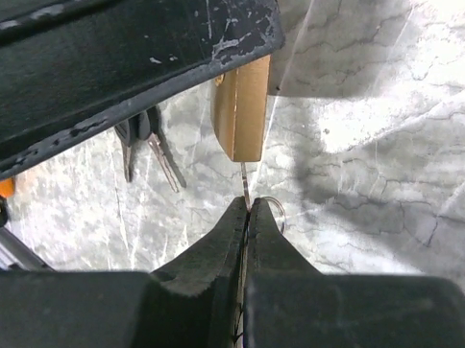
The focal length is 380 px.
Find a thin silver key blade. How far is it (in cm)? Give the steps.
Location: (154, 141)
Edge pixels: (150, 135), (178, 190)
Span in pixels = √((178 - 150)² + (190 - 135)²) = 62 px
Physical span ≈ 3.5 cm
Depth = focal length · physical span / span in pixels = 380 · 3.5 / 62 = 21.5 cm
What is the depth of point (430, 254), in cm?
13.1
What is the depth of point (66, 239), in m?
0.379
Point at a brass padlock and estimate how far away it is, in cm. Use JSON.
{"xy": [239, 94], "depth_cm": 10.1}
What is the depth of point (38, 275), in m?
0.034
